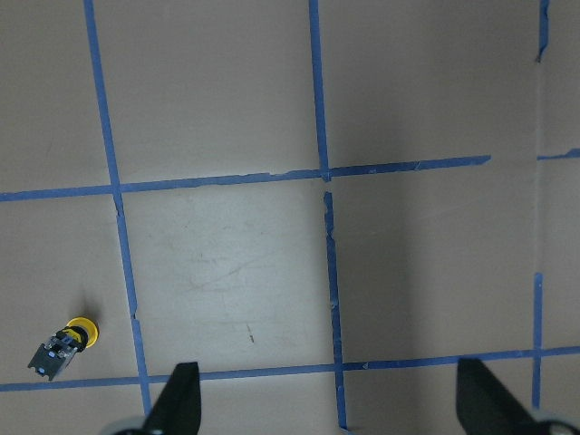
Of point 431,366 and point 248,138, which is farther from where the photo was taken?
point 431,366

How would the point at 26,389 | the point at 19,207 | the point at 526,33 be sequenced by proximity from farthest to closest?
the point at 26,389, the point at 19,207, the point at 526,33

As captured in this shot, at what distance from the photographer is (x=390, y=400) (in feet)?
1.714

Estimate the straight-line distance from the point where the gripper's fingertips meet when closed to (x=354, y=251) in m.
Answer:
0.335

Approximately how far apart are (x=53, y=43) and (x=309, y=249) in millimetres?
362

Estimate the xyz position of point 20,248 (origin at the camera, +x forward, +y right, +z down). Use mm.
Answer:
(494, -323, 38)

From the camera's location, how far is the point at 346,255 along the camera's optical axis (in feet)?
1.610

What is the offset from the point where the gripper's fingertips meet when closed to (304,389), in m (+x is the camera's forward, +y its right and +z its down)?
(0.361, 0.001, 0.156)

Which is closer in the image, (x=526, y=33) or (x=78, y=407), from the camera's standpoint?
(x=526, y=33)

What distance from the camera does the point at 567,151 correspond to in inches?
18.39

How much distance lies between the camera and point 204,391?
523 mm

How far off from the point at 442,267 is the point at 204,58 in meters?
0.359

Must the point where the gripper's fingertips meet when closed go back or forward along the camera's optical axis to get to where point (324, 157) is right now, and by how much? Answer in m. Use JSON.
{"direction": "forward", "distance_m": 0.311}

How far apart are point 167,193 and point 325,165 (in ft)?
0.604

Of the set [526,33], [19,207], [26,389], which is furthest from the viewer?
[26,389]

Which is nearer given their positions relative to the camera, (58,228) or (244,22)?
(244,22)

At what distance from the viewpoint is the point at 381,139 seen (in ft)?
1.533

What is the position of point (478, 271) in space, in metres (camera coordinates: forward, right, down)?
(0.492, 0.217, 0.064)

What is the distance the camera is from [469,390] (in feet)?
0.441

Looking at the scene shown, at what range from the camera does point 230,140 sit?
1.540 ft

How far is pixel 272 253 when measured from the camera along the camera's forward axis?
1.613 ft

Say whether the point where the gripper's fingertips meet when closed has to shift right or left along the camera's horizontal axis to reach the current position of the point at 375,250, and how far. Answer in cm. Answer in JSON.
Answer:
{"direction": "right", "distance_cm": 8.3}

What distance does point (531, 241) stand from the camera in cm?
48.5

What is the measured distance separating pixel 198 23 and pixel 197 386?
411 millimetres

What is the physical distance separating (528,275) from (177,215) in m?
0.418

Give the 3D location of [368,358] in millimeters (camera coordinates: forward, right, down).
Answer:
(513, 91, 174)

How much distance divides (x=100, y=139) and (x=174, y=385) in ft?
1.352
